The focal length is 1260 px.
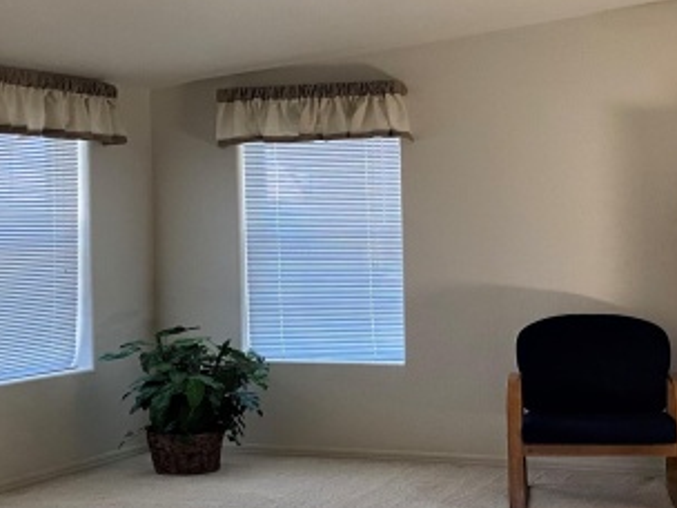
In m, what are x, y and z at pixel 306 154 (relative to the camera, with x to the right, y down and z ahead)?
(-0.17, -0.54, 6.82)

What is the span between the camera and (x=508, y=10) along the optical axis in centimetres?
579

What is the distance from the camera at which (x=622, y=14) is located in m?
5.93

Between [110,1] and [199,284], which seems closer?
[110,1]

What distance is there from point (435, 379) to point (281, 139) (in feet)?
4.90

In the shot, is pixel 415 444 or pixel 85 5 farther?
pixel 415 444

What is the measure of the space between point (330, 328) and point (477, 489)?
141 cm

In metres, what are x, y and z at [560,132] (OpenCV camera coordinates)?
(1.09, -0.60, 6.10)

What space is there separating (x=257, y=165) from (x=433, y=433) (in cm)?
175

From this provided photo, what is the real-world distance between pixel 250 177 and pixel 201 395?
4.53 feet

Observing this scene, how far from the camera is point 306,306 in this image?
6.86m

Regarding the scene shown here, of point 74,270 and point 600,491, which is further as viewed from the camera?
point 74,270

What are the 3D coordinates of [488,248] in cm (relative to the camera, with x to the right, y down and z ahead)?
(76, -3, 630)

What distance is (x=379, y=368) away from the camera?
21.8 feet

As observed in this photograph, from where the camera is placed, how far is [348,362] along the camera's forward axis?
6745 millimetres

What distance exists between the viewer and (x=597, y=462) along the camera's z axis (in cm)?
609

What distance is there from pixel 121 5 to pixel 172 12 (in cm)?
25

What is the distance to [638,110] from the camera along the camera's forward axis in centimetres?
591

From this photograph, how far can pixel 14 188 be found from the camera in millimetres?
6278

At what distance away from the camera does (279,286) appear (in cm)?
692

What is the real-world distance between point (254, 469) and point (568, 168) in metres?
2.19
